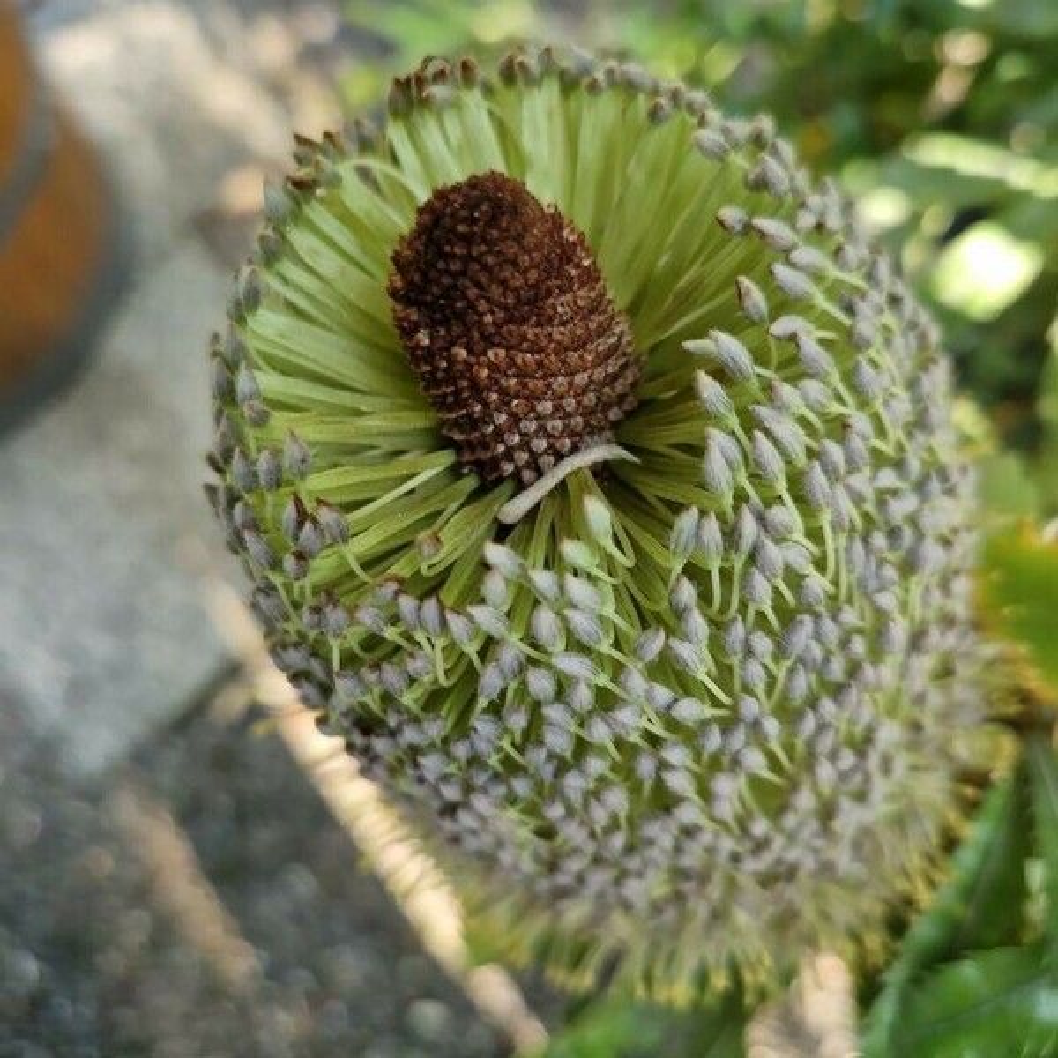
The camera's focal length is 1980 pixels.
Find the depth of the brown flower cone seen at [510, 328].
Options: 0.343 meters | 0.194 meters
0.194 meters

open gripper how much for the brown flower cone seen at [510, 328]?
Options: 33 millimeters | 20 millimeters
20 millimeters

